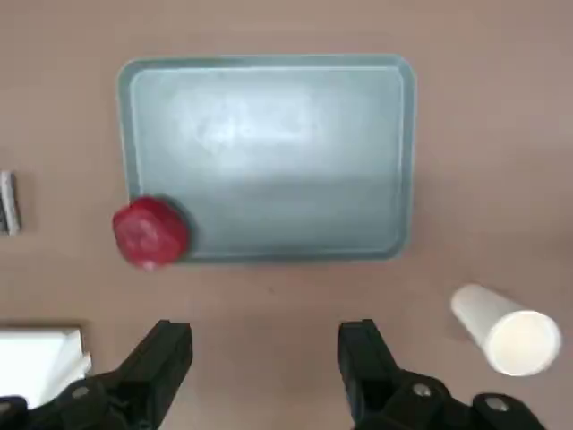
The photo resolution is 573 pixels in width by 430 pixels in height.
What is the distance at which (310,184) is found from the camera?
1.438 ft

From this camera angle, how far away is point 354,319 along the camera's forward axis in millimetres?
479

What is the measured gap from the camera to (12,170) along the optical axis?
1.389 feet

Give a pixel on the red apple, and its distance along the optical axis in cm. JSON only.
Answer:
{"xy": [149, 231], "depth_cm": 37.6}

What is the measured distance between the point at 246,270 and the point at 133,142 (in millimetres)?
213

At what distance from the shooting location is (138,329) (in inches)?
18.57

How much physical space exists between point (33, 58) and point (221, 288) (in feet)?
1.159

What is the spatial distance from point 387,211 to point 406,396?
0.377 m

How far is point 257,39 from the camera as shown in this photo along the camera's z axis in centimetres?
40.3

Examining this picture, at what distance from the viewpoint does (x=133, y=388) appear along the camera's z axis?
0.095 metres

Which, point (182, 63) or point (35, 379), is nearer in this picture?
point (182, 63)

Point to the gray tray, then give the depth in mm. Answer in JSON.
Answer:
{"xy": [269, 151], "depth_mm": 428}

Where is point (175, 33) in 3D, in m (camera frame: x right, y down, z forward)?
(-0.131, -0.215, 0.399)

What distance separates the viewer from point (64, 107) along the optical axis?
1.348 ft

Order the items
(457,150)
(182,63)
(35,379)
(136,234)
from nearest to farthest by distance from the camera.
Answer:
(136,234), (182,63), (457,150), (35,379)

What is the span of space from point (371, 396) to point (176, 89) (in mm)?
405

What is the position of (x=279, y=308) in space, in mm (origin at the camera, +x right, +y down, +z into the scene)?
(-13, 123, 472)

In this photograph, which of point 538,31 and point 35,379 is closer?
point 538,31

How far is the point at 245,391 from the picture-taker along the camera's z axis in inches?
19.57
